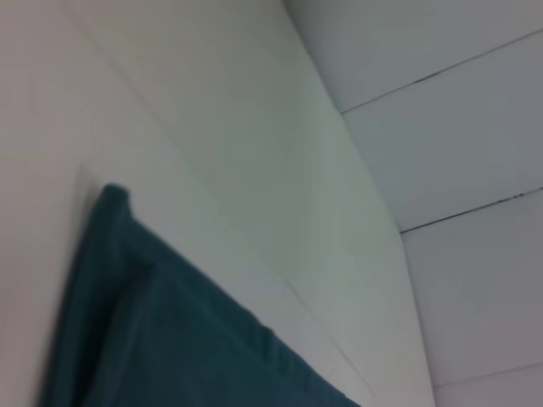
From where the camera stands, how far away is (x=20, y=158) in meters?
0.234

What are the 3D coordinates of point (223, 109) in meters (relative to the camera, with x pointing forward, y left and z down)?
(0.476, 0.039, -0.090)

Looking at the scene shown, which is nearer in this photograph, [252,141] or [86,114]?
[86,114]

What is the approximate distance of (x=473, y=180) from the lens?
111.5 centimetres

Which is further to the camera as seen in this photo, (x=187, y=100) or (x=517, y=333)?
(x=517, y=333)

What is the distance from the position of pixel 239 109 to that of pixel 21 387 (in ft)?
1.204

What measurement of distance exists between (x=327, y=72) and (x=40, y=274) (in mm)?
808

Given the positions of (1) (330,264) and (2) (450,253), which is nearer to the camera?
(1) (330,264)

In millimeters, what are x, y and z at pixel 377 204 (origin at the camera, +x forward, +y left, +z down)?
(1070, -230, -5)

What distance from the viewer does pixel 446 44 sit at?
90.3 centimetres

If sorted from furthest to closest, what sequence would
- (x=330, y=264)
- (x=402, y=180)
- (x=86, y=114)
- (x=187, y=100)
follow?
(x=402, y=180)
(x=330, y=264)
(x=187, y=100)
(x=86, y=114)

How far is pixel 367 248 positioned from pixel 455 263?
0.366 metres

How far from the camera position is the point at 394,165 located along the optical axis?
109.7 cm

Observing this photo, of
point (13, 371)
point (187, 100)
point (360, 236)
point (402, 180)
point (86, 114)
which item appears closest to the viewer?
point (13, 371)

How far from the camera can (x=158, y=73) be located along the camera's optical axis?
1.257 ft

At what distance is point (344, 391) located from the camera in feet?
1.721

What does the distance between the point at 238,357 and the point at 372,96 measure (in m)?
0.747

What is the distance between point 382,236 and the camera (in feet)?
3.313

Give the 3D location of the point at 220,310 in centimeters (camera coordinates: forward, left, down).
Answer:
(34.4, 3.1, 6.9)

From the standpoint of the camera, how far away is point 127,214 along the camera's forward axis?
11.16 inches

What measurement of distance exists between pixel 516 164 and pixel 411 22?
0.406m

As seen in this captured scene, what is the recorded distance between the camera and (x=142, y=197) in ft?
1.015

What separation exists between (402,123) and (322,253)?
50.5cm
